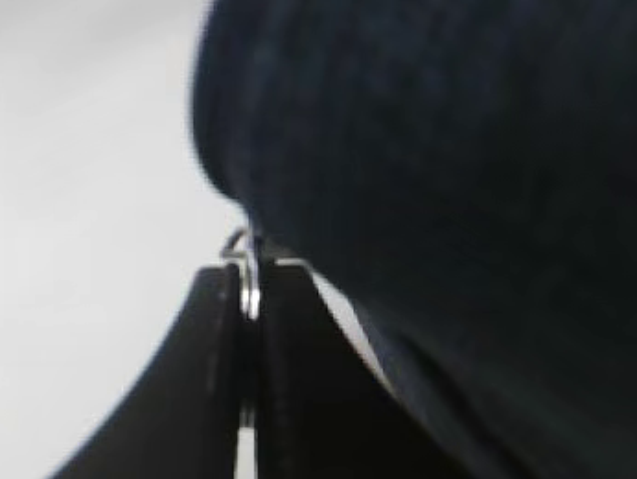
1. For this image, determine the depth of the surface at [170, 54]. A rough figure will do.
11 inches
2. Is the surface at [41, 140] at a shallower depth than the surface at [87, 378]?
no
3. Report the depth value at the surface at [348, 426]. A rough figure will do.
3 inches
4. In this picture, how far from the camera is the surface at [173, 146]? A rough figure will do.
10 inches
5. I need to know which of the surface at [148, 380] and the surface at [107, 374] is farther from the camera.
the surface at [107, 374]
6. Kindly provide the distance between the surface at [148, 380] and the surface at [107, 374]. A rough figure will do.
5 inches
